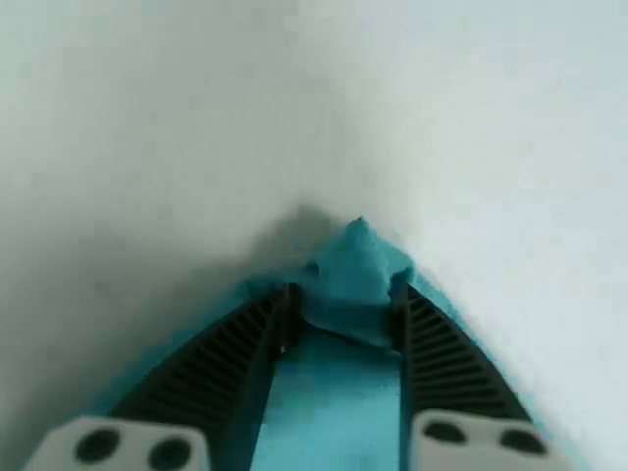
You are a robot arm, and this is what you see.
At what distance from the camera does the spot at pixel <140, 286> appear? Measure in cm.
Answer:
Depth: 13.2cm.
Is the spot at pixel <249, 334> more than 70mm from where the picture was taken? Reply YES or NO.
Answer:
YES
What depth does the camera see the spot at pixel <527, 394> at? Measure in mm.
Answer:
Depth: 153mm.
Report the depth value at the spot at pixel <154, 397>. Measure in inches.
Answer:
I'd say 3.4in.
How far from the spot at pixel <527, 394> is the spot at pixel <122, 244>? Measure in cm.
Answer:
Just about 14.1cm.
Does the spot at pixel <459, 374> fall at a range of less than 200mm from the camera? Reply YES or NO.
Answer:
YES
